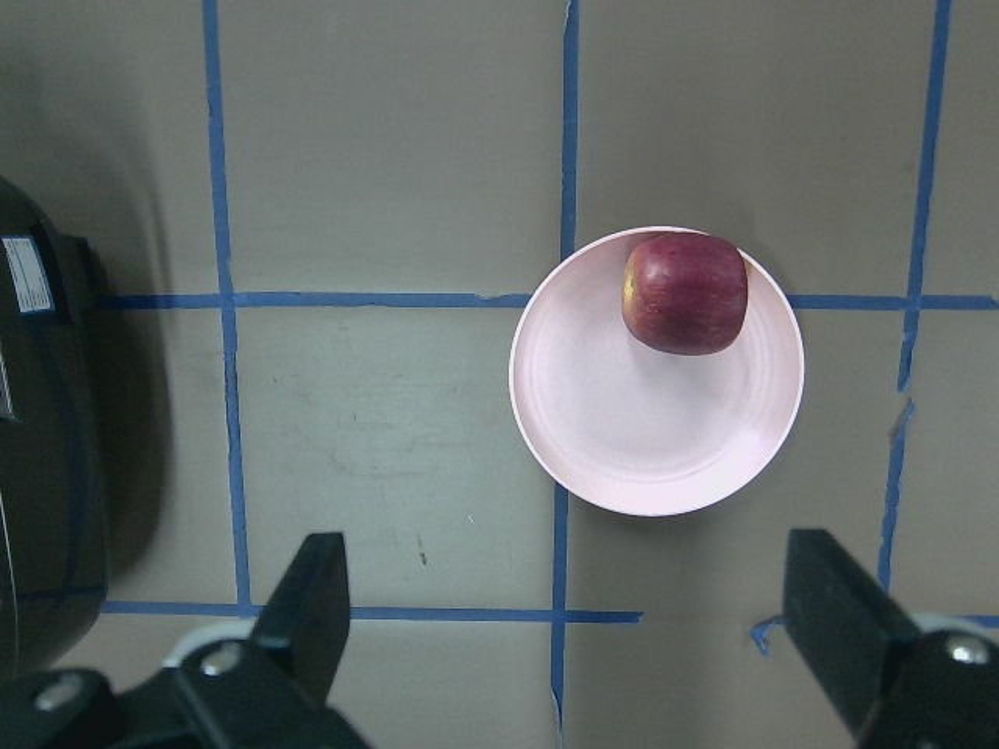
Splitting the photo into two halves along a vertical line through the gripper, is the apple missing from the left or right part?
left
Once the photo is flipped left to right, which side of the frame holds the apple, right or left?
left
